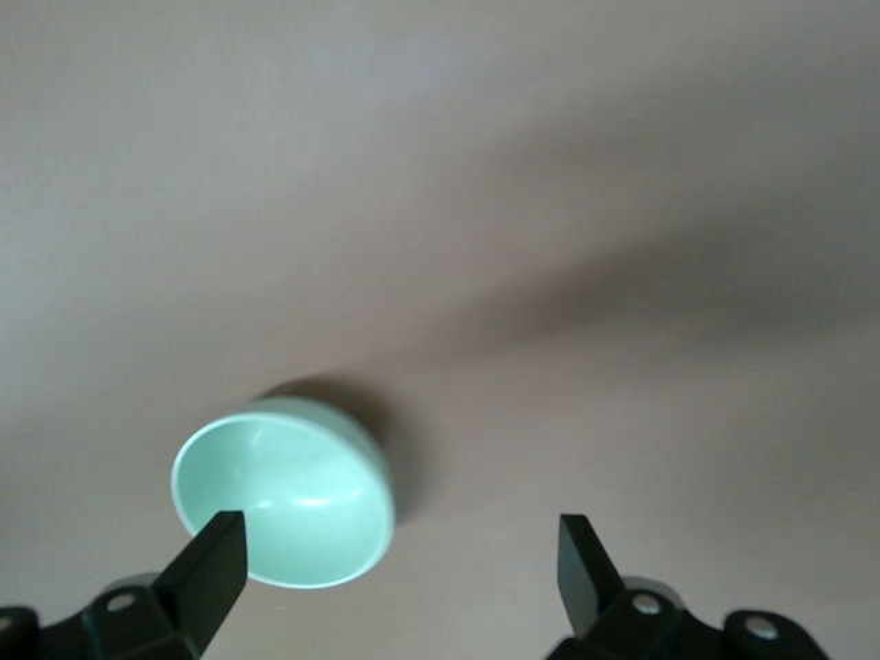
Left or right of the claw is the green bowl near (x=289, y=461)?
left
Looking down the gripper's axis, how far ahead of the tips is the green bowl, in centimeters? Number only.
17.6
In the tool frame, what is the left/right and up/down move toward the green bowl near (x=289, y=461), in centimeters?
left 8.7 and down 4.4
